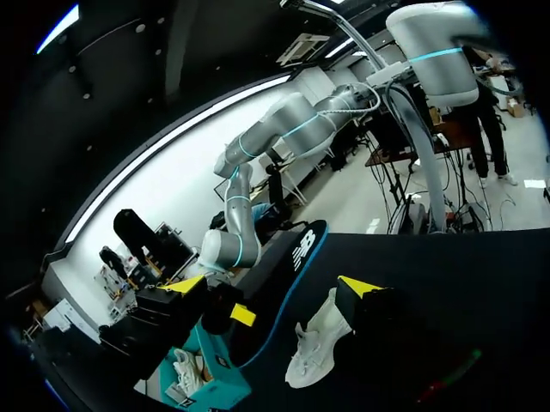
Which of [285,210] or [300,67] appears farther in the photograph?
[300,67]

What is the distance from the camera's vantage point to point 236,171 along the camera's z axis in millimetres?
714

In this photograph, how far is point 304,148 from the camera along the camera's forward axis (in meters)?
0.445

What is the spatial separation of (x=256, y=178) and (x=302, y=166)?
1.288 metres

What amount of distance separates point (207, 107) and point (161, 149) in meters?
1.130

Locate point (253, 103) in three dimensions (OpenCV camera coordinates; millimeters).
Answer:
(-449, -2480, 3664)

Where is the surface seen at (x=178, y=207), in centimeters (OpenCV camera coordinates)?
(-165.0, -5.6, 285.2)

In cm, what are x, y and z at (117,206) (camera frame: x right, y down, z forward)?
(-274.6, -7.2, 231.8)

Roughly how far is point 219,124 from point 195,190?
1.431 m

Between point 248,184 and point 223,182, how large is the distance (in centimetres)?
263.0

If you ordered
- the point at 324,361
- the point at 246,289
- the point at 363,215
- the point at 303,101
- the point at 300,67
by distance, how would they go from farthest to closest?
the point at 300,67
the point at 363,215
the point at 246,289
the point at 303,101
the point at 324,361

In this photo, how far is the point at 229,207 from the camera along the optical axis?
2.027 ft

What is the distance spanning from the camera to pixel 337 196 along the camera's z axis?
111.38 inches

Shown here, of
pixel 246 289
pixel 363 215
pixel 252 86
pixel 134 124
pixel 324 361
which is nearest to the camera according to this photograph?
pixel 324 361

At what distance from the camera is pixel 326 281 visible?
58.4cm

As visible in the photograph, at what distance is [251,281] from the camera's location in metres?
0.894

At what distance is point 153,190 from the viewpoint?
265.6 centimetres

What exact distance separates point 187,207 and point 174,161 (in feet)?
2.875

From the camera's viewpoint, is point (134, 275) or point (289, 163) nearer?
point (134, 275)

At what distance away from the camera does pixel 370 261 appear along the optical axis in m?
0.519

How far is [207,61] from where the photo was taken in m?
2.305

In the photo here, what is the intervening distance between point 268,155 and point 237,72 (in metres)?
2.053

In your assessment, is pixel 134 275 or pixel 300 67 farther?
pixel 300 67
